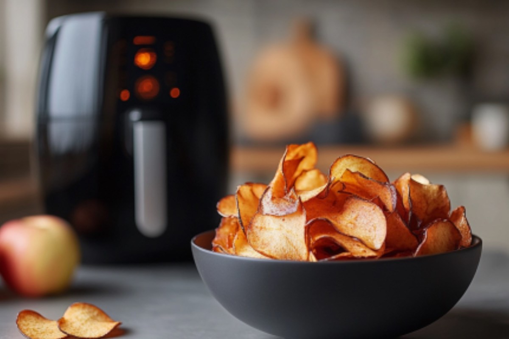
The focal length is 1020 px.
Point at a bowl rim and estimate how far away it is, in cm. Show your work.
Position in the image: (356, 262)
Edge pixels: (191, 245), (482, 245)
Span in the image = 482 - 191 = 291 px
True span ≈ 20.8 cm
Depth = focal length · true span / span in the image = 1020 · 20.8 / 291 = 72.9 cm
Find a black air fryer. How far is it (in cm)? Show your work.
Position in the image: (131, 132)
Edge pixels: (121, 17), (143, 260)
Span in the image = √((143 - 121)² + (260 - 17)²) = 244 px
True span ≈ 26.4 cm
Depth = focal length · true span / span in the image = 1020 · 26.4 / 244 = 110.4 cm
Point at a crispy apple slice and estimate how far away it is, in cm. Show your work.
Position in the image: (335, 242)
Edge pixels: (307, 232), (378, 256)
Span in the image = √((378 - 307)² + (256 - 232)²) = 75 px
True span ≈ 5.2 cm
Depth = focal length · true span / span in the image = 1020 · 5.2 / 75 = 70.7 cm
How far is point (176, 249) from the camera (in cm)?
109.8
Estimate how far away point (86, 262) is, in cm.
111.1
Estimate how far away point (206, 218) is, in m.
1.11
